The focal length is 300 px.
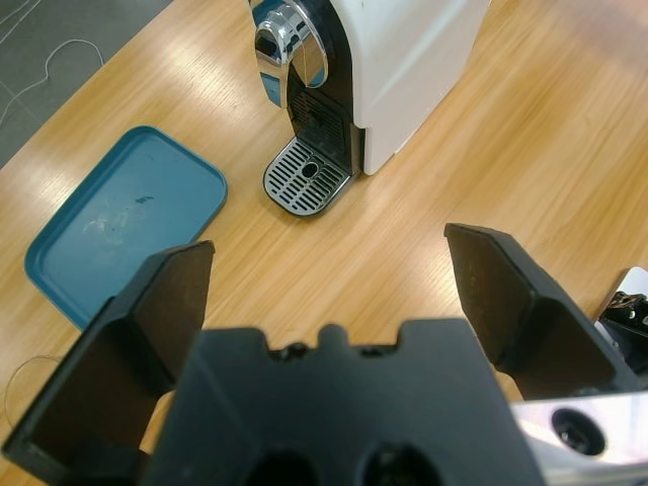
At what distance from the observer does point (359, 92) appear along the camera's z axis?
21.0cm

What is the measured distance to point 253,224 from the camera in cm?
35.5

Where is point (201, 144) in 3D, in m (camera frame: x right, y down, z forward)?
(-0.164, -0.151, 0.384)

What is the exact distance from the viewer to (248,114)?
38.7 centimetres

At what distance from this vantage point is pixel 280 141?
0.38 m

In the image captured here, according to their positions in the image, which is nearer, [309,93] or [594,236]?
[309,93]

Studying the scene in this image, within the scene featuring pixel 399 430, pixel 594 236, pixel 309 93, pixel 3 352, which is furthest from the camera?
pixel 3 352

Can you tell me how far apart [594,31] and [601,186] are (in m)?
0.22

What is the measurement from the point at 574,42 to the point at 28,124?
2041 millimetres

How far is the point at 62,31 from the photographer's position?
4.872 ft

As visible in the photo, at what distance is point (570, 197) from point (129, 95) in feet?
1.87

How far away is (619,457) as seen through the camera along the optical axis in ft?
0.14

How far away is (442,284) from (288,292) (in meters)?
0.17

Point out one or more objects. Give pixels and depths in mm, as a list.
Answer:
- round metal drip grate [306, 177]: 334 mm

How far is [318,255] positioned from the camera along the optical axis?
0.34 m

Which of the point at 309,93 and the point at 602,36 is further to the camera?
the point at 602,36

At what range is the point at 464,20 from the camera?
25.6 centimetres

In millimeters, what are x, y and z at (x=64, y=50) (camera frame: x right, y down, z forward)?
(-1343, -1070, 1452)
